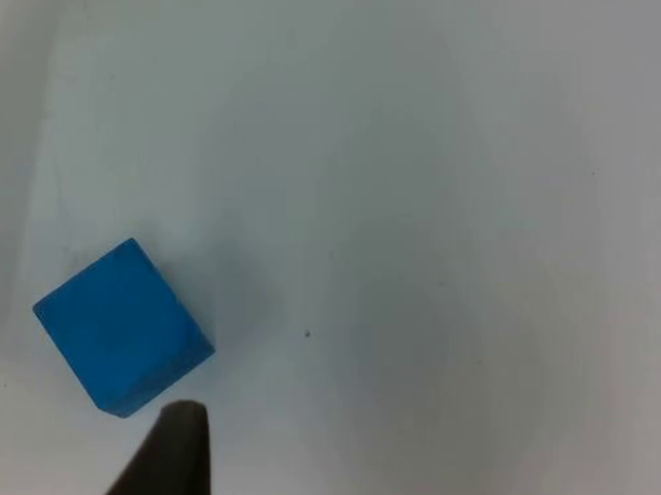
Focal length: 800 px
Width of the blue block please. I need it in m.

roughly 0.048 m

